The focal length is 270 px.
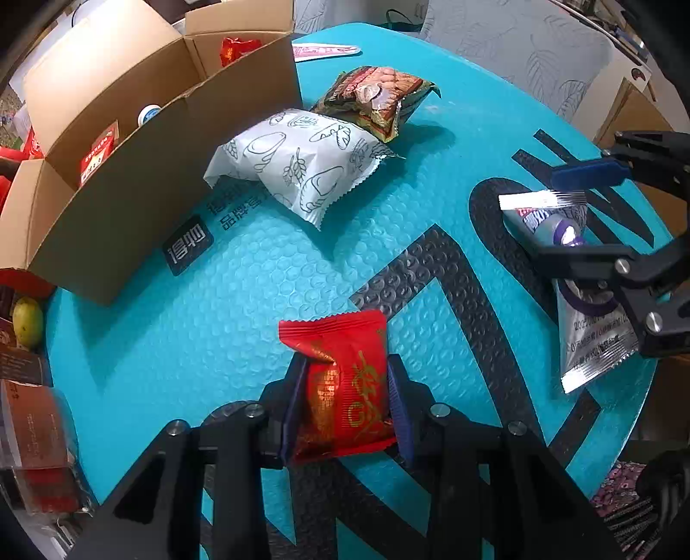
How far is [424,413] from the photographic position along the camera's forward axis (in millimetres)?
72

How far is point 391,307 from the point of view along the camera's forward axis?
0.419 feet

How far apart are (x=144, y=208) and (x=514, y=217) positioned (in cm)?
21.6

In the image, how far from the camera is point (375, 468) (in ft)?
0.335

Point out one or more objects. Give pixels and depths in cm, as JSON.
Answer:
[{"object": "red packet", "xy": [343, 383], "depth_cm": 9.1}]

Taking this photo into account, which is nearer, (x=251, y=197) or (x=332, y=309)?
(x=332, y=309)

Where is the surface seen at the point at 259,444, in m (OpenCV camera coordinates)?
(-0.023, 0.043, 0.062)

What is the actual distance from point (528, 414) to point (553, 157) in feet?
0.700

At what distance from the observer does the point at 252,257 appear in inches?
5.66

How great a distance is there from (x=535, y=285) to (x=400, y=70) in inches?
10.03

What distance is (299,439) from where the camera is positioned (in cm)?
8.5

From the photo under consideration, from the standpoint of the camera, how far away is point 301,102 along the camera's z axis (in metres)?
0.167

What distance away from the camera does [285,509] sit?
3.81 inches

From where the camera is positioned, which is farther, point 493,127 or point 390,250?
point 493,127

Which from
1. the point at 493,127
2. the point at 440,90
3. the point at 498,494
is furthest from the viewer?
the point at 440,90

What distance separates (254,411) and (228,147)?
121 mm

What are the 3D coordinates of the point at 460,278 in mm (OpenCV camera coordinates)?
(62, -7, 130)

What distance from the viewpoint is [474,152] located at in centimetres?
16.1
